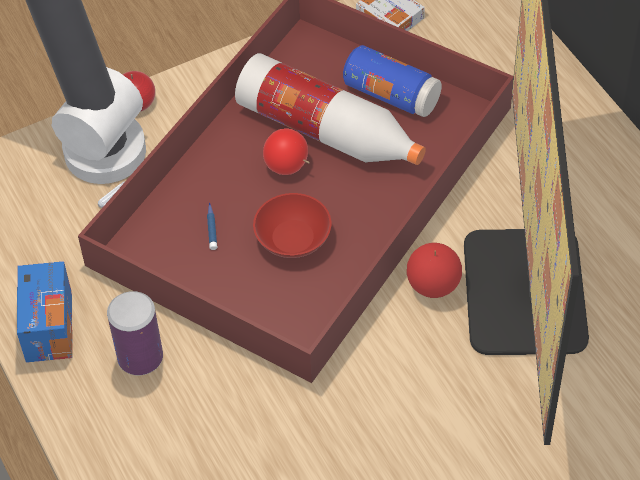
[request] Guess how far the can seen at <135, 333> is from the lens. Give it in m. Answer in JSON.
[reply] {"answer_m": 2.25}
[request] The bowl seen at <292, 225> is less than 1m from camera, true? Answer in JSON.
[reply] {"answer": false}
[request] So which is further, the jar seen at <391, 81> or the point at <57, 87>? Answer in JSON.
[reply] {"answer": "point at <57, 87>"}
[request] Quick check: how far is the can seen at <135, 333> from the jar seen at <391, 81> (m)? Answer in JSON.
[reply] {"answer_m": 0.62}
